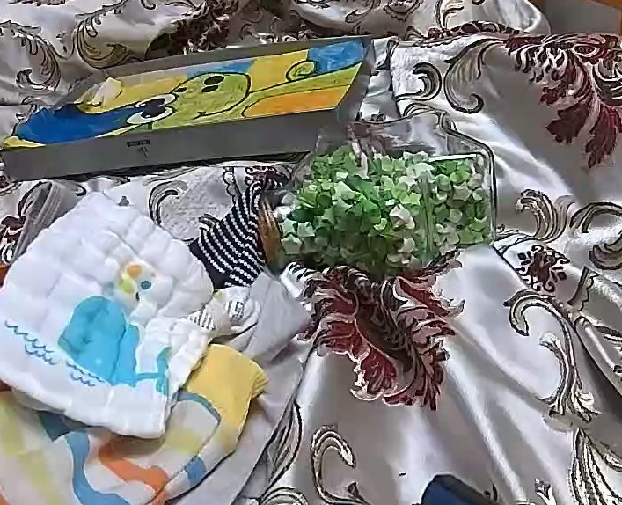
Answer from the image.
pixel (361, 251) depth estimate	44.1 cm
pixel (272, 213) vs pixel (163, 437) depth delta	17.5 cm
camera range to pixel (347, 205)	45.9 cm
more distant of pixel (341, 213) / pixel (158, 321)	pixel (341, 213)
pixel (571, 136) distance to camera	49.2 cm
